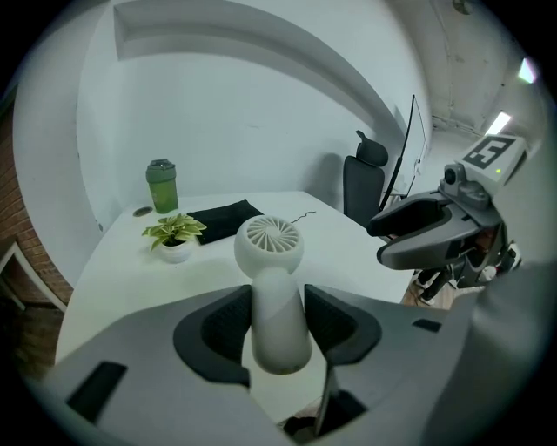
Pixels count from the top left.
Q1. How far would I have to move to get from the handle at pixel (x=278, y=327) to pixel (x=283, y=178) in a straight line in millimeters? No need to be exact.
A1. 689 mm

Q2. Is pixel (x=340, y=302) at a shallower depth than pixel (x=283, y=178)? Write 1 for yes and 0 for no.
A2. 1

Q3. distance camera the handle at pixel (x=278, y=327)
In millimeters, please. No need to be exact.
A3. 72 mm

